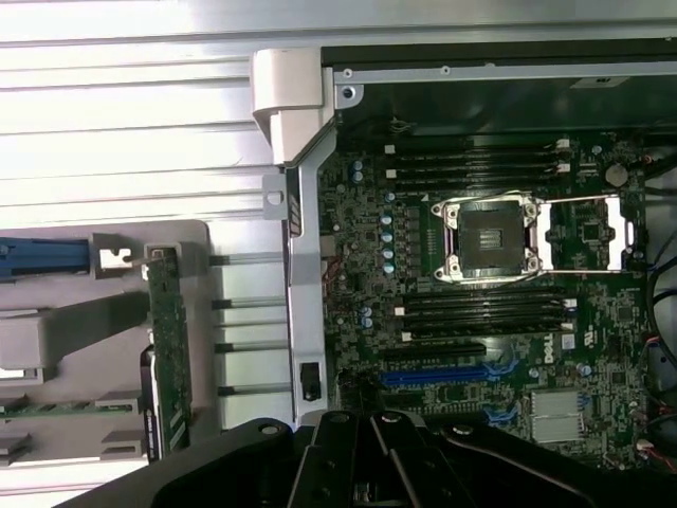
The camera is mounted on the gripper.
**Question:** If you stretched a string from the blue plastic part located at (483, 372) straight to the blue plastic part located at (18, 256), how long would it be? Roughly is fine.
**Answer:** about 356 mm

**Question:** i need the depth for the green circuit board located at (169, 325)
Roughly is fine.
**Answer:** about 317 mm

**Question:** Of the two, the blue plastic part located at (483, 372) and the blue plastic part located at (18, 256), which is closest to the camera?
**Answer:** the blue plastic part located at (18, 256)

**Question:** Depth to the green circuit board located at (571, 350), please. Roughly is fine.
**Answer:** about 368 mm

